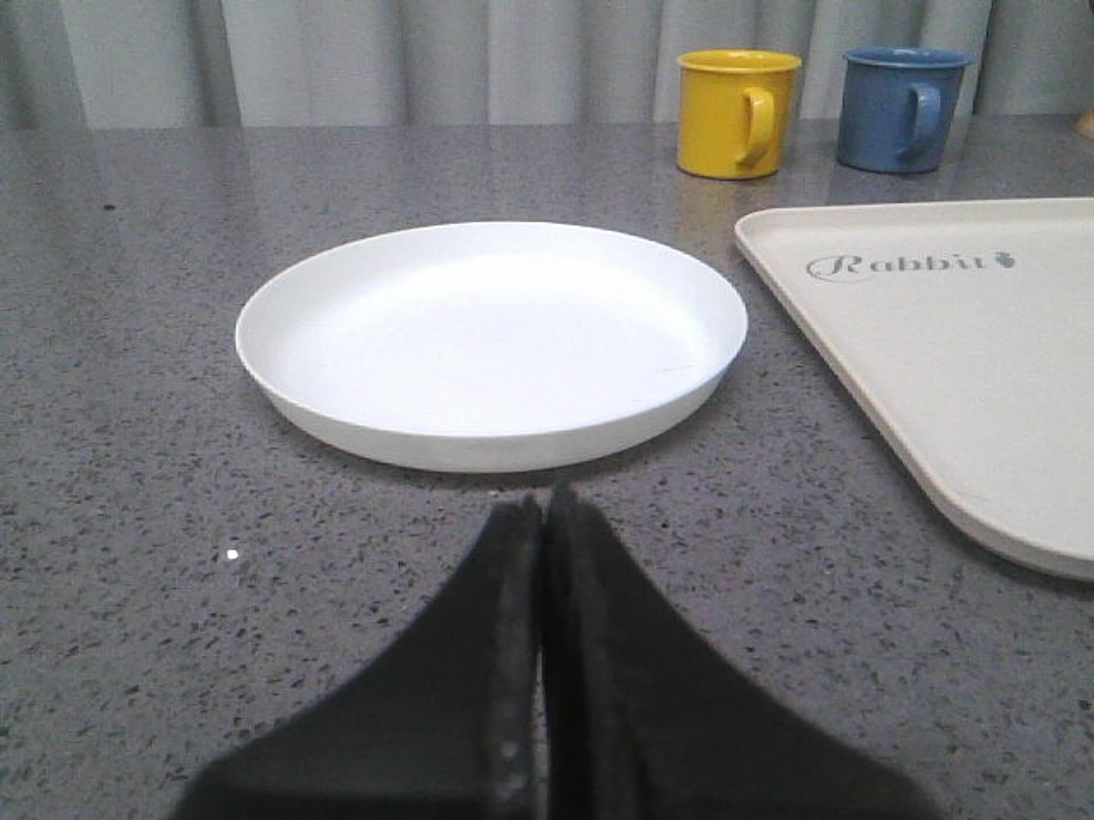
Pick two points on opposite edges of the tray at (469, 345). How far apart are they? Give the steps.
Physical span: about 17.0 cm
Edge pixels: (236, 346), (741, 346)
Apparent span = 741 - 236 = 505 px
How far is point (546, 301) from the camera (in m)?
0.365
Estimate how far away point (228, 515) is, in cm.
23.4
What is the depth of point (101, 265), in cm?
40.6
